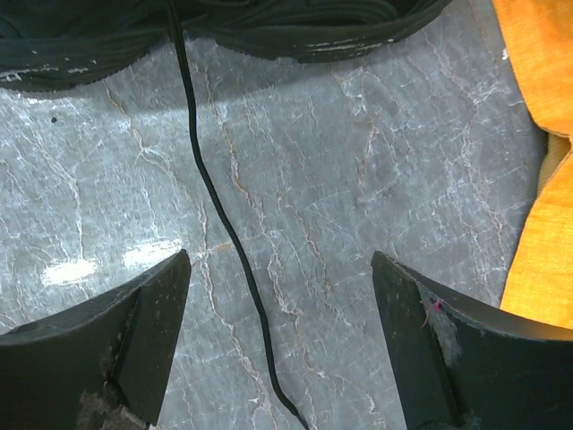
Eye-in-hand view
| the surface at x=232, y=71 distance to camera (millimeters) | 204 |
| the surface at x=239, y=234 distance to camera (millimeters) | 215 |
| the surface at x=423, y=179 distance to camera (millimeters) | 227 |
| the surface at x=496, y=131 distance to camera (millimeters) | 229 |
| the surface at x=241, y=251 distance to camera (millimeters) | 215 |
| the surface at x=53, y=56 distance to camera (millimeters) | 157 |
